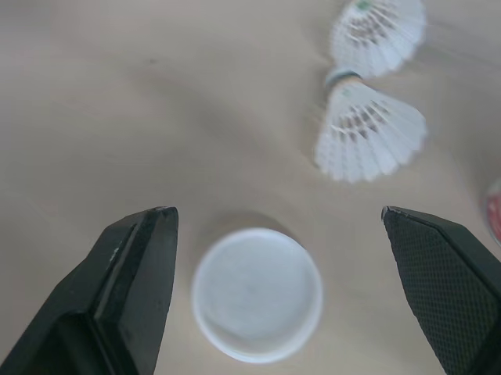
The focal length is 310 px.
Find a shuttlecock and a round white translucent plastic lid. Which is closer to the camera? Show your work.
Shuttlecock: at (373, 133), depth ≈ 20.8 cm
Round white translucent plastic lid: at (256, 296), depth ≈ 16.5 cm
Compare the depths: 16.5 < 20.8
Closer: round white translucent plastic lid
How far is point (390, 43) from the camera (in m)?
0.239
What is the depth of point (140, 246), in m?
0.068
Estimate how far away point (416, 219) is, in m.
0.083
